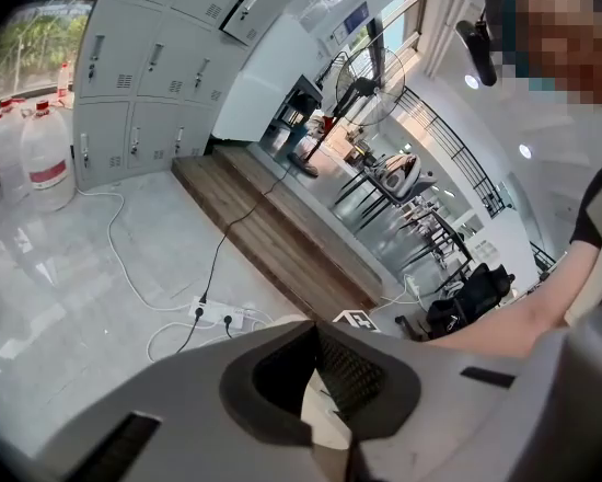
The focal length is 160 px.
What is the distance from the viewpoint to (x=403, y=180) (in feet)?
3.95

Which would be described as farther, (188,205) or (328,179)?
(328,179)

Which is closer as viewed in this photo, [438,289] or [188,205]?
[188,205]

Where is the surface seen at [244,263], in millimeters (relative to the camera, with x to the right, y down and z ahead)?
(-332, 132, 944)

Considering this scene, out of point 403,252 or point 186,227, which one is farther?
point 403,252

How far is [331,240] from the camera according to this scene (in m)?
1.27

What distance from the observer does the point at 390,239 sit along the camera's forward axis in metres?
2.01

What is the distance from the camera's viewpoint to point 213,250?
876mm

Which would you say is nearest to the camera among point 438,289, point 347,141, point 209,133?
point 209,133

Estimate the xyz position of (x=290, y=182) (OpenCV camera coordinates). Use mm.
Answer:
(-94, -514, 1397)

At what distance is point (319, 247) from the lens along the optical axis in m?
1.12

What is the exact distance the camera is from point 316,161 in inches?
89.34

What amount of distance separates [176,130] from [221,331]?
120.6 cm

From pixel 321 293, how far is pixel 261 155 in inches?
51.21

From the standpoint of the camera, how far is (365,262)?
1.36 m

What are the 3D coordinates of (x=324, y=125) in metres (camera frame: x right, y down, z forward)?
(0.416, -2.165, 2.681)

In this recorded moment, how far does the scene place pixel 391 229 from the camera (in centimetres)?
240.7

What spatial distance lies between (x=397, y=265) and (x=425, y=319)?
615 mm

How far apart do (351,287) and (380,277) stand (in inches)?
16.52

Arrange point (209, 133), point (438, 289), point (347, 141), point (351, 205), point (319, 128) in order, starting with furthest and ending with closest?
1. point (347, 141)
2. point (319, 128)
3. point (438, 289)
4. point (351, 205)
5. point (209, 133)

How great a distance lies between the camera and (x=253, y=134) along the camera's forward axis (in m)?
1.30

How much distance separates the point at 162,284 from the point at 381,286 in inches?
58.07

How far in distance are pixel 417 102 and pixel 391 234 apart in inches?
225.95
